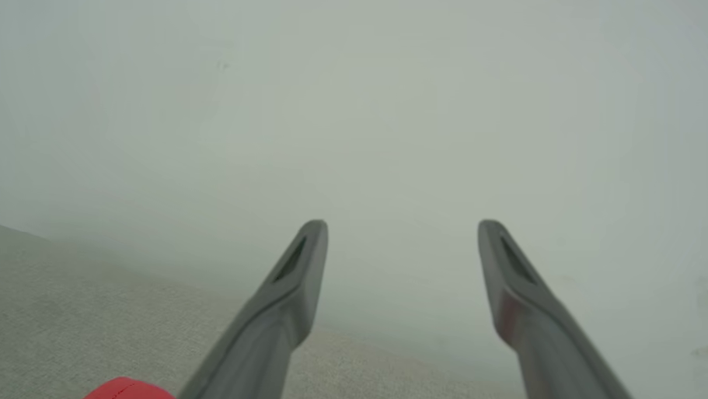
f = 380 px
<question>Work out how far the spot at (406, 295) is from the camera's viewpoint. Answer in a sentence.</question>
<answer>The camera is separated from the spot at (406, 295) by 0.574 m.</answer>
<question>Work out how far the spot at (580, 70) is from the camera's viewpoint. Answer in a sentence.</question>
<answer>The camera is separated from the spot at (580, 70) by 0.427 m.</answer>
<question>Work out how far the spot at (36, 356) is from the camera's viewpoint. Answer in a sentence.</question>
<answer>The camera is separated from the spot at (36, 356) by 0.328 m.</answer>
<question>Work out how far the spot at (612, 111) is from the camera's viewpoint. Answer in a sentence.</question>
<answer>The camera is separated from the spot at (612, 111) by 0.425 m.</answer>
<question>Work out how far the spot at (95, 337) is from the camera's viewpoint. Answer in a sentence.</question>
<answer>The camera is separated from the spot at (95, 337) by 0.360 m.</answer>
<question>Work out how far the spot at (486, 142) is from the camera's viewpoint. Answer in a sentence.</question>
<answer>The camera is separated from the spot at (486, 142) by 0.483 m.</answer>
